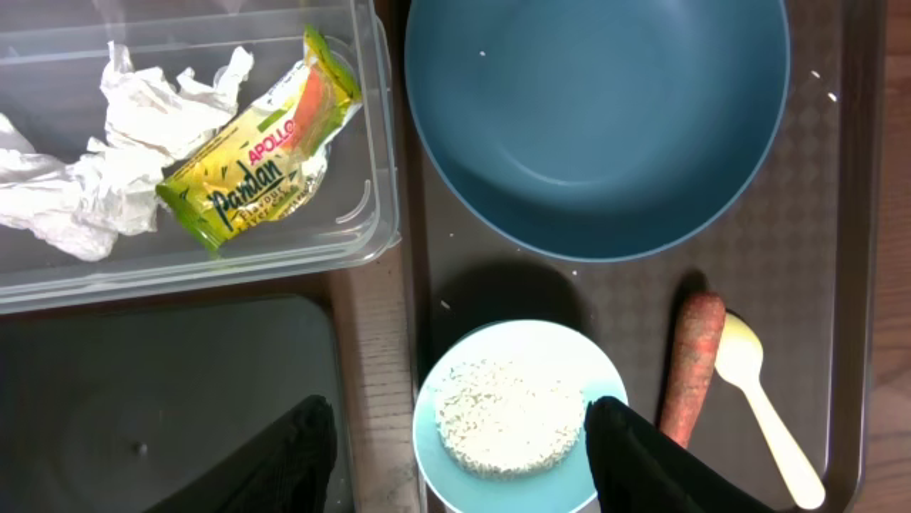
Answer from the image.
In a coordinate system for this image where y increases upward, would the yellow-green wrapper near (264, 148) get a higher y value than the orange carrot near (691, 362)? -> yes
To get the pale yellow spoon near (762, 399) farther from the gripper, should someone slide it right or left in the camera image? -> right
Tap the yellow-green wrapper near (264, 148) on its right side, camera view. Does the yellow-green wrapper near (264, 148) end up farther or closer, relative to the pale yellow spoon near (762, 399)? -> farther
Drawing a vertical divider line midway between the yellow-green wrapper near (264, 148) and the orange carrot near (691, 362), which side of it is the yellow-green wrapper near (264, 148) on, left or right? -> left
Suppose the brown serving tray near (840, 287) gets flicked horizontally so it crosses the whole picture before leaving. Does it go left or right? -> left
